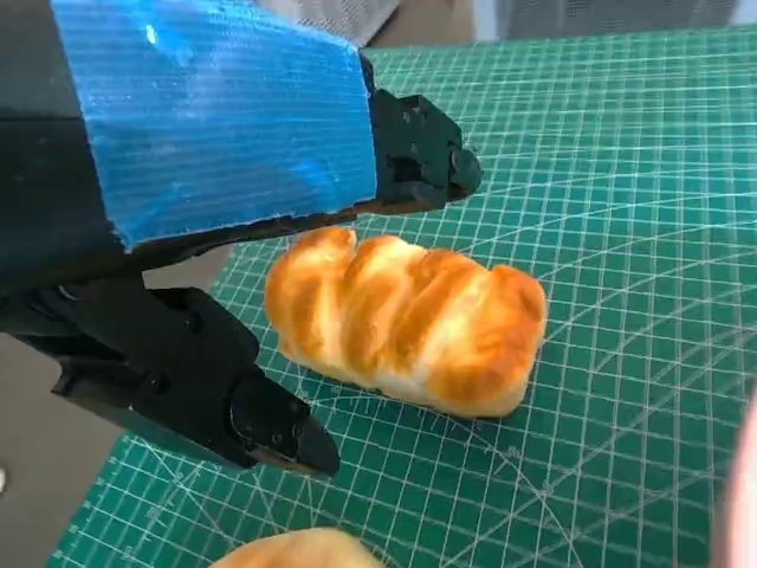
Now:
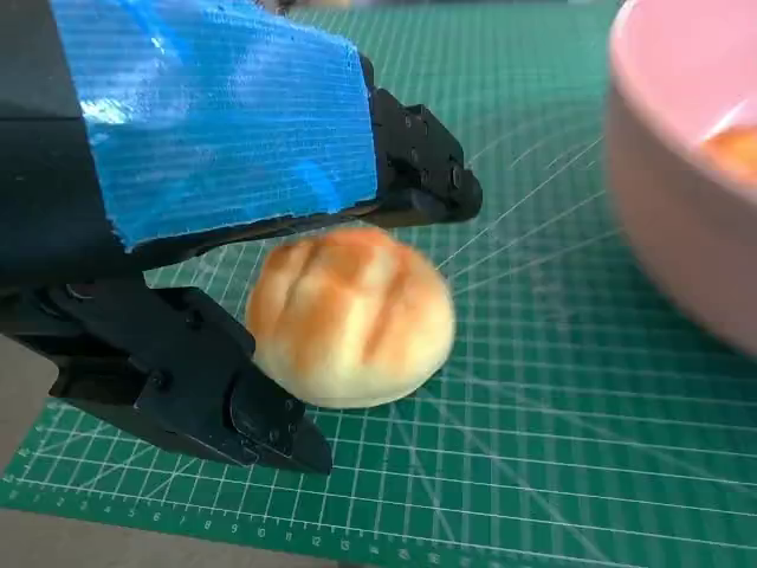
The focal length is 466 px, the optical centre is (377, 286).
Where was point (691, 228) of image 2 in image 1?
out of view
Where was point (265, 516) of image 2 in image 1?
out of view
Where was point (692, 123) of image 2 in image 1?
out of view
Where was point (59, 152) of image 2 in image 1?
on the gripper
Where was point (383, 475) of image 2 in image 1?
out of view
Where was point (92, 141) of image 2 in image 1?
on the gripper
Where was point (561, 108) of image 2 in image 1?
[694, 251]
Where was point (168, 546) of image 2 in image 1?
out of view
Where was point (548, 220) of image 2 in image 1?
[636, 500]
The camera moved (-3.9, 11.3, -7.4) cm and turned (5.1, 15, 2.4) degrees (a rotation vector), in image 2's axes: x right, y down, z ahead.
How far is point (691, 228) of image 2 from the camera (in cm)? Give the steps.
In image 1: out of view, so can't triangulate
Depth ≈ 12.4 cm
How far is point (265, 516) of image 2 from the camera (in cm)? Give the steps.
In image 1: out of view, so can't triangulate
Depth ≈ 15.7 cm
